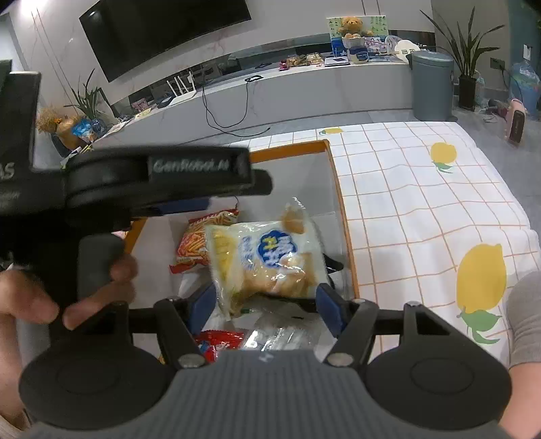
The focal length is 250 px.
Determine whether the orange-red packet at [198, 245] is located at a distance greater than 0.6 m from the camera. Answer in JSON. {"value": false}
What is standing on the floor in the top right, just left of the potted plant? It is a grey bin-like container.
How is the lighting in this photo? Bright and fairly even.
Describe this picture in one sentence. A black gripper reaches over an open box holding several packaged items, on a white grid-patterned cloth with yellow fruit designs, with a television and household items in the background.
